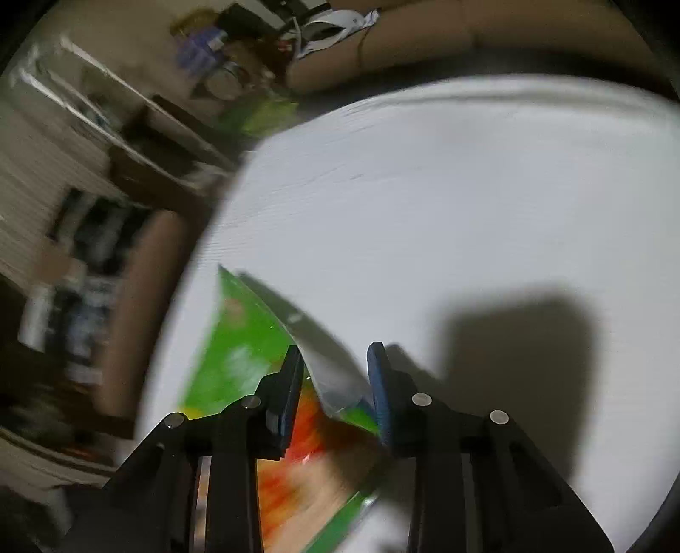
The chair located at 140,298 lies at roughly 63.6cm from the camera.
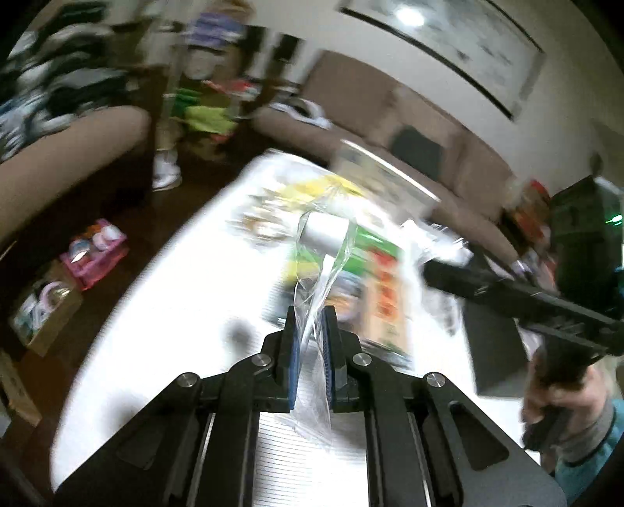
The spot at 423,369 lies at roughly 30.0cm from the camera.
